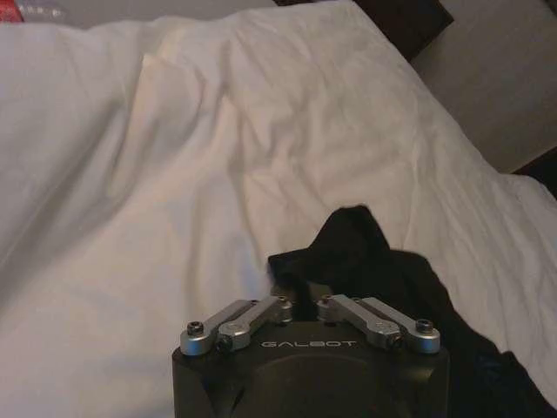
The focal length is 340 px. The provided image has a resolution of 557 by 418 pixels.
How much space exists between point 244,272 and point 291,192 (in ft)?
0.375

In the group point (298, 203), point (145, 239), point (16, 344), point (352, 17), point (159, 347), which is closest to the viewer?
point (16, 344)

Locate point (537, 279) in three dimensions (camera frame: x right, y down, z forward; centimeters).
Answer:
(54.6, 14.1, 72.9)

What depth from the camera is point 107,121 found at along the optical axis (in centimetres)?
23.3

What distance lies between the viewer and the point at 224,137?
1.065 ft

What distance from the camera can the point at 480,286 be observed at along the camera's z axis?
52.6 cm

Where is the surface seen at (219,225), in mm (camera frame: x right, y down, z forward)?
(-47, 8, 259)

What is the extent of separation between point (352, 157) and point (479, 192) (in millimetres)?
551

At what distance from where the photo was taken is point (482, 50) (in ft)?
9.276

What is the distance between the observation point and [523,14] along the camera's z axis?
263.6cm

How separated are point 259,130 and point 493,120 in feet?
11.195

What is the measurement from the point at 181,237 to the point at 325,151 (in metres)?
0.257

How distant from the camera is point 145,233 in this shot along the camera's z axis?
0.228 m

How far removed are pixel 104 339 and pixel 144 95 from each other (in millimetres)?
191

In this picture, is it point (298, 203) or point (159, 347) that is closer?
point (159, 347)

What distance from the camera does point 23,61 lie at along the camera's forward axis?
0.678 ft

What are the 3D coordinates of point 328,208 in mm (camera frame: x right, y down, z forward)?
(50, -6, 368)

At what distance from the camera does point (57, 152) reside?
197 mm

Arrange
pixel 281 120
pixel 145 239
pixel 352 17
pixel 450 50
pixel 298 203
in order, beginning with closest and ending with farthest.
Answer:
pixel 145 239, pixel 298 203, pixel 281 120, pixel 352 17, pixel 450 50

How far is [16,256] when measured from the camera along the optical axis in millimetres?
174

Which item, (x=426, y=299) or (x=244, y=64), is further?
(x=244, y=64)

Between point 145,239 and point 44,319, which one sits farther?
point 145,239

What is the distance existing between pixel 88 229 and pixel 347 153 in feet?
1.139
